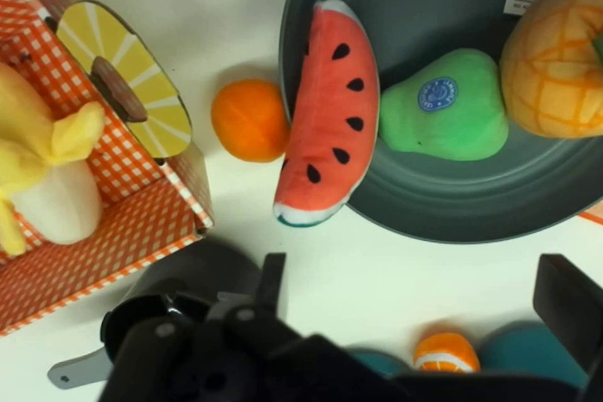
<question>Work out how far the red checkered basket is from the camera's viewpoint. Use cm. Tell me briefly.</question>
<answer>The z-distance from the camera to the red checkered basket is 31.1 centimeters.</answer>
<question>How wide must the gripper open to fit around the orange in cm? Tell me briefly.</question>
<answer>Edge to edge, the orange spans 4.8 centimeters.</answer>
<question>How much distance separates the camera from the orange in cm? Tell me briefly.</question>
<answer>The camera is separated from the orange by 29.3 centimeters.</answer>
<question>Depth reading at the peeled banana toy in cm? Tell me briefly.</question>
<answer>From where the picture was taken, the peeled banana toy is about 29.2 centimeters away.</answer>
